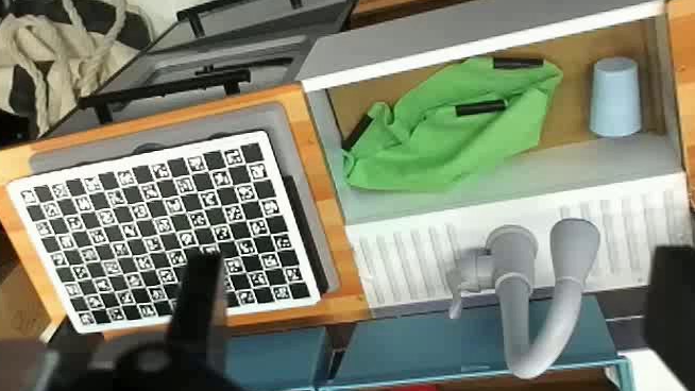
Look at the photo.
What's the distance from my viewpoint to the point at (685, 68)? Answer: 699mm or so.
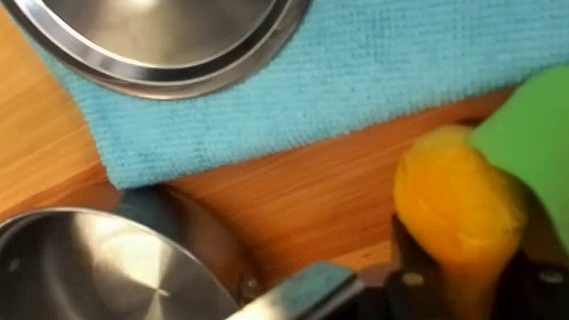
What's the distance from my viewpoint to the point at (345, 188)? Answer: 172mm or so.
